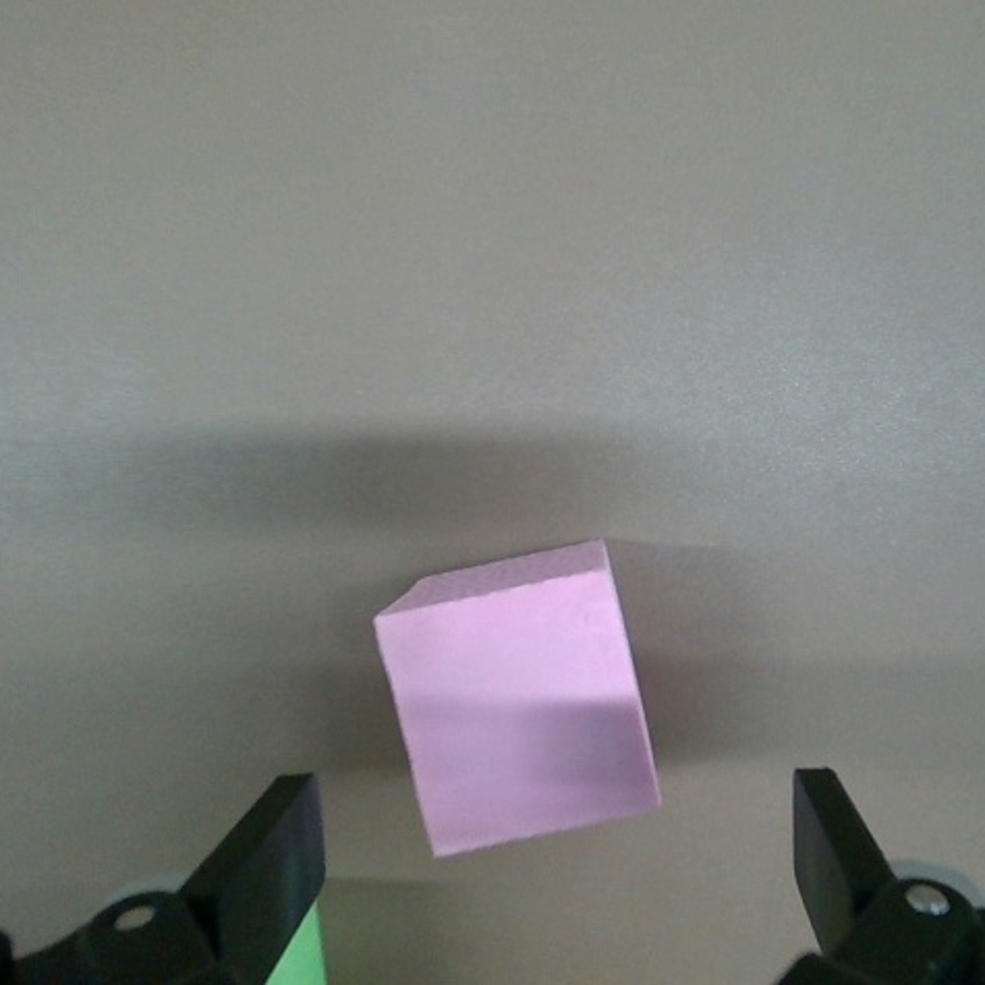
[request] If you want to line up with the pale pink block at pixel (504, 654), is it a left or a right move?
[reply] Left.
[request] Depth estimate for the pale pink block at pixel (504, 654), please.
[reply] 7.9 in.
